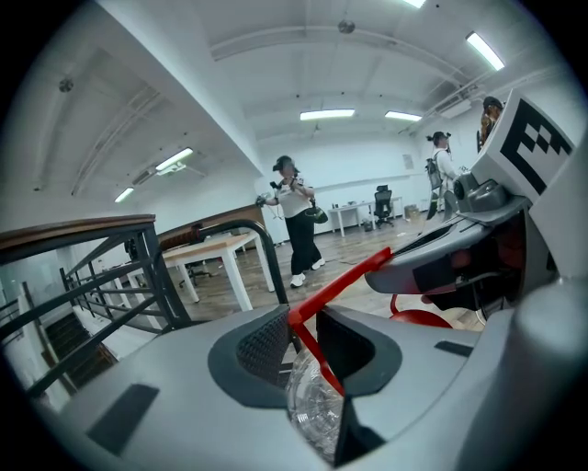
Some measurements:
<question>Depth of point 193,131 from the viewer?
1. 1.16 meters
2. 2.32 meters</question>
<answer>2</answer>
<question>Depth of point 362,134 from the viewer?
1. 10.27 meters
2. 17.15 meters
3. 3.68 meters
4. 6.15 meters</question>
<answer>3</answer>
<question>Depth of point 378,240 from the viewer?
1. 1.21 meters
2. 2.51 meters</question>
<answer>2</answer>
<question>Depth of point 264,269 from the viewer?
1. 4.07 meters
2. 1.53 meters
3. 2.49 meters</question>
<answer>2</answer>
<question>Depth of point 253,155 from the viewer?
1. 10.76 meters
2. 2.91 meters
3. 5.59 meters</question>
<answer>2</answer>
